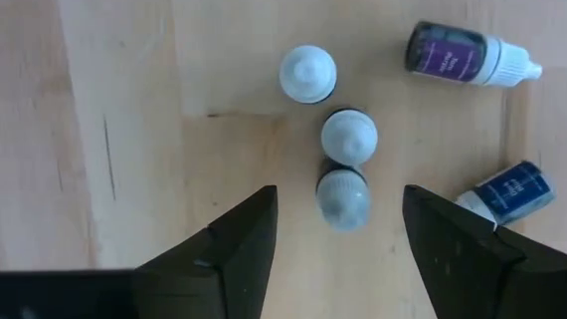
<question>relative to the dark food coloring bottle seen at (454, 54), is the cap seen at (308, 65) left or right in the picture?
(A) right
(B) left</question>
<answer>B</answer>
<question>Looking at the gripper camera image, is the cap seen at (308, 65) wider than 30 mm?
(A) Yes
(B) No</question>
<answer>B</answer>
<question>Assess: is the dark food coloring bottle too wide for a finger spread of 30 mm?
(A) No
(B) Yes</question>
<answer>A</answer>
